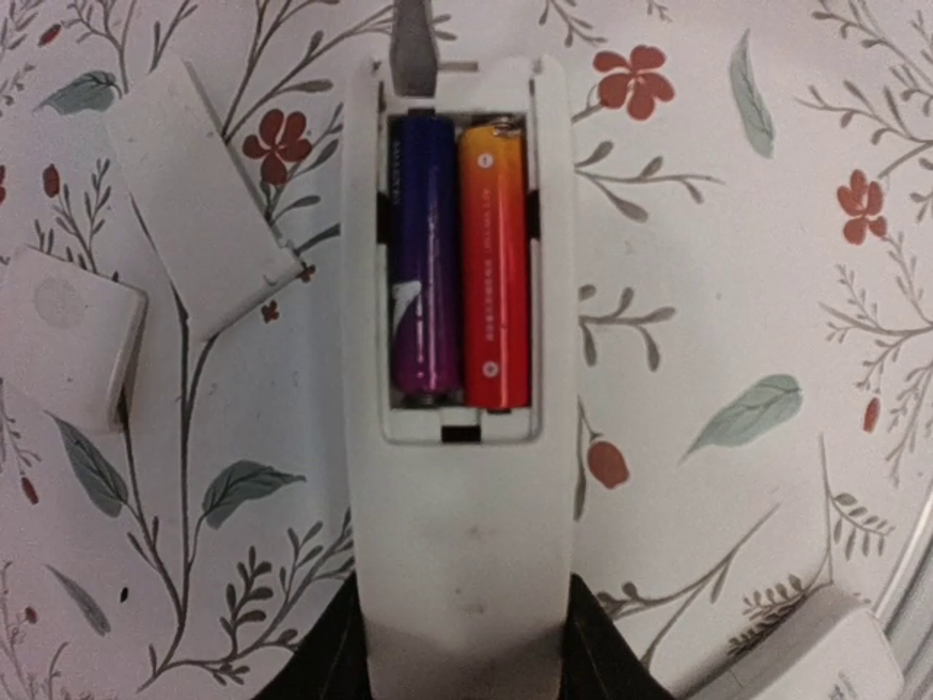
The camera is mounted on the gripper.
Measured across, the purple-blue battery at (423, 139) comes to 1.0cm.
